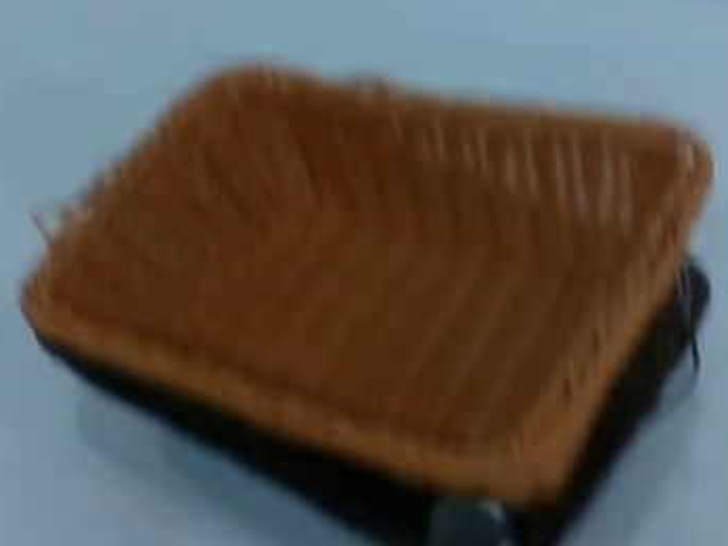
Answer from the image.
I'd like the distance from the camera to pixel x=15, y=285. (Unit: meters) 0.795m.
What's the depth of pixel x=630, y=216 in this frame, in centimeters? 62.8cm.
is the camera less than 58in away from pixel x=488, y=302 Yes.
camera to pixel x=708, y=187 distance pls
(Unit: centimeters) 56.7cm.
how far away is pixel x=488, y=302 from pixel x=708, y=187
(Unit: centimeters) 16.1cm.
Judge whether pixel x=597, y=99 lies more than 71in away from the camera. No.
